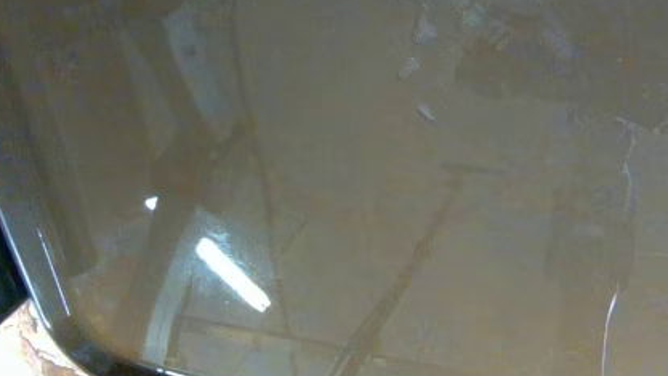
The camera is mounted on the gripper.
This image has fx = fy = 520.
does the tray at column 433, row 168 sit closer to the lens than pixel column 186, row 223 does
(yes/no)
Yes

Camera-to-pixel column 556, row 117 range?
182 mm

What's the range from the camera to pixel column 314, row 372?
287 mm

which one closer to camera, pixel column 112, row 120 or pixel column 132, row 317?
Pixel column 112, row 120

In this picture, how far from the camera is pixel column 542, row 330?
217 mm

